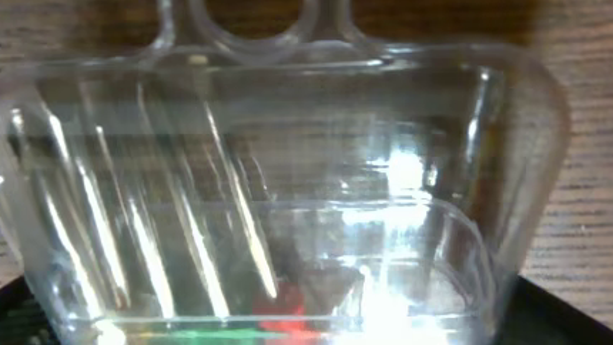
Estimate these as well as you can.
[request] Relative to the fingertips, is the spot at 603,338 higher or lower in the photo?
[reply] lower
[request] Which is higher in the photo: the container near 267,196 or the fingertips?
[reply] the container near 267,196
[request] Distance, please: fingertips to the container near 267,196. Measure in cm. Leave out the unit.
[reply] 2.8
